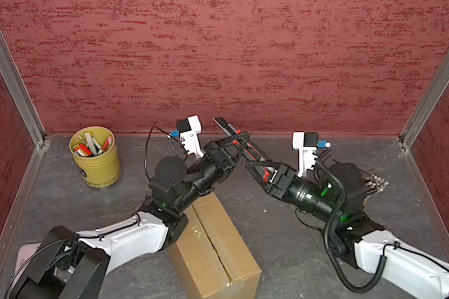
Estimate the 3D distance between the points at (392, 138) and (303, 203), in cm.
69.0
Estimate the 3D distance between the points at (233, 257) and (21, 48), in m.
0.781
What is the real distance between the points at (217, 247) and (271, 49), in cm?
54.6
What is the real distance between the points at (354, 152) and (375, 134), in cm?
13.0
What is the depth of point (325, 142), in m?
0.740
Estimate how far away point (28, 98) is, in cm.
115.1
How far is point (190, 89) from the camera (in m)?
1.119
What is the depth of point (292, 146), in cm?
75.6
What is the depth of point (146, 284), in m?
0.926
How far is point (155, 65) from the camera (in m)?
1.052
